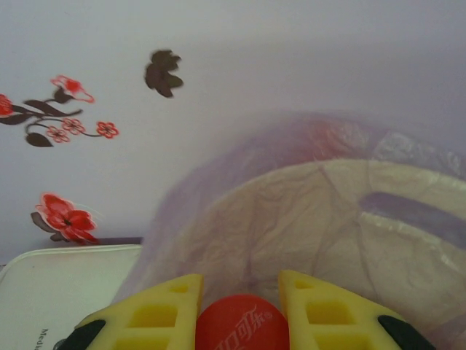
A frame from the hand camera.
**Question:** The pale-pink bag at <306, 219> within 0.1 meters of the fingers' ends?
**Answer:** no

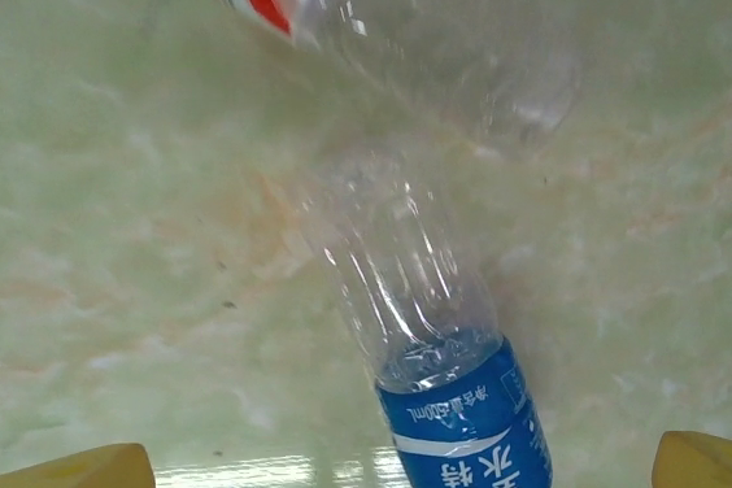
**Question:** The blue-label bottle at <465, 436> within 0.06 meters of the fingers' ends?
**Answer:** no

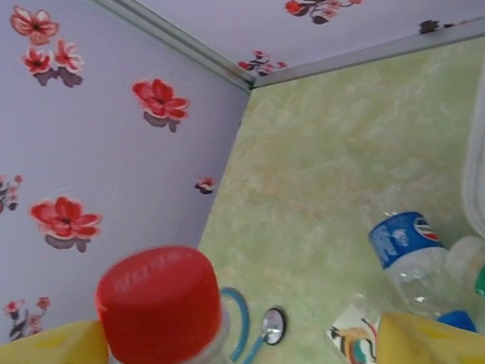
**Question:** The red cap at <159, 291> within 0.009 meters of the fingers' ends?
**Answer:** no

